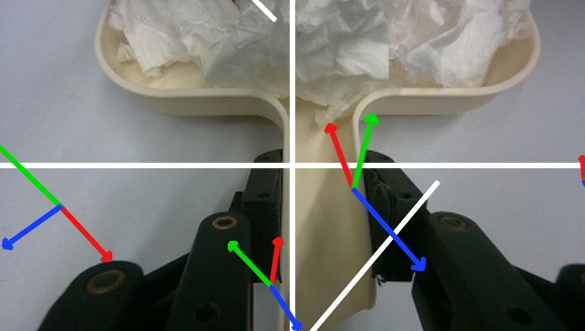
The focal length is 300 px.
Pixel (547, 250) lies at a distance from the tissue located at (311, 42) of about 13.1cm.
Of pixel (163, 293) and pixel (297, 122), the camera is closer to pixel (163, 293).
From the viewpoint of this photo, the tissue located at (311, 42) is 8.8cm away.
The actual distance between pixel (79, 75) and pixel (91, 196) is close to 6.1cm.
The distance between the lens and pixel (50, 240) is 12.3cm.
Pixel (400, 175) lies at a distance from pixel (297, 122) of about 4.2cm.
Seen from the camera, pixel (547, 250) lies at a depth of 12.6cm.
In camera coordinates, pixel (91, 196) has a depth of 12.8cm.
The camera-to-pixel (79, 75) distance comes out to 14.3cm.
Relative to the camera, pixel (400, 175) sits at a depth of 8.1cm.
